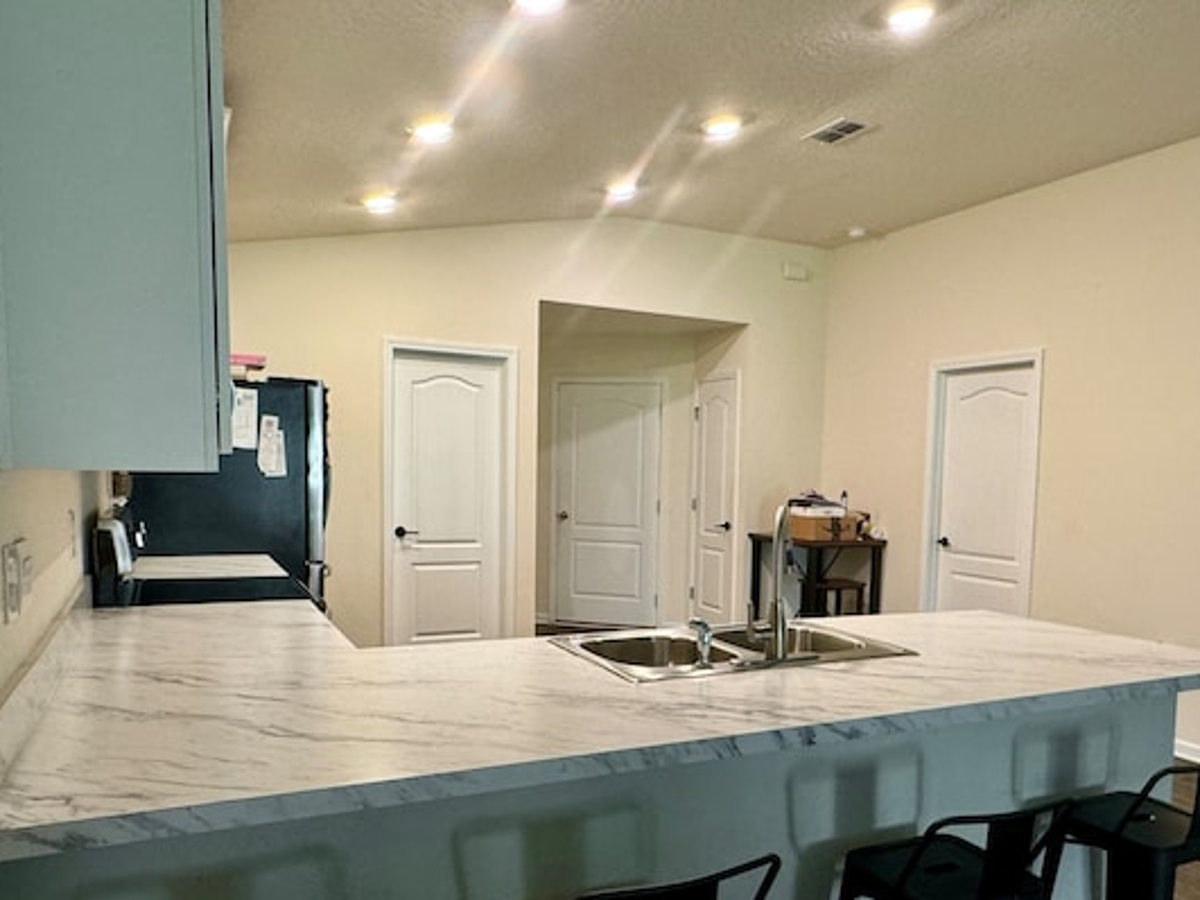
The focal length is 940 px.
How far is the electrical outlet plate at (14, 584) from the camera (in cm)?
153.0
